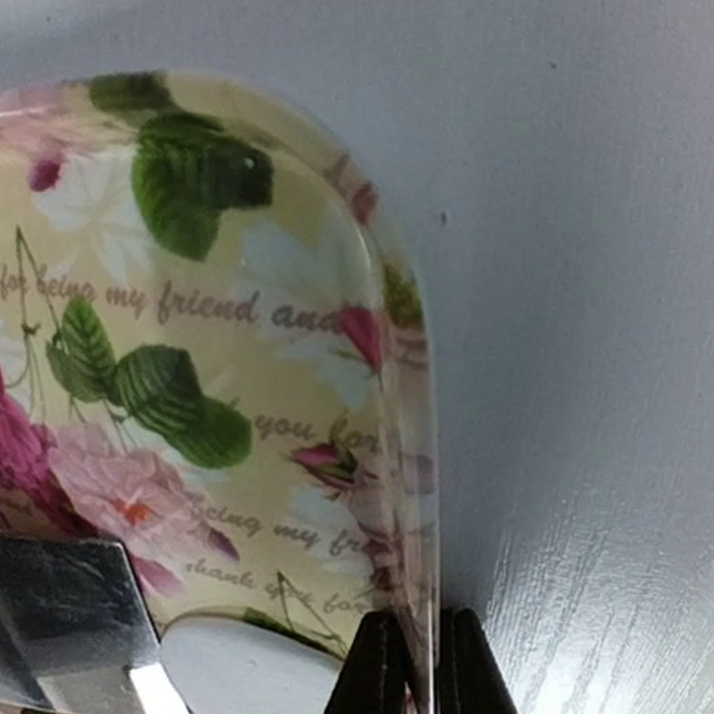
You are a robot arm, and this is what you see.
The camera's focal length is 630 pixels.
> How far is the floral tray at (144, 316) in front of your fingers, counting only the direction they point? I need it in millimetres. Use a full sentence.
Along where the gripper points, the separation between its tips and the floral tray at (144, 316) is 9 millimetres.
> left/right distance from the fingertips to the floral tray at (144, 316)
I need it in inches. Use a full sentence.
The horizontal offset in the image from the tool tip to the floral tray at (144, 316) is 1.6 inches left.
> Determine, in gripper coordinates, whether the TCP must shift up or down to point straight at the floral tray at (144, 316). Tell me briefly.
Move up.
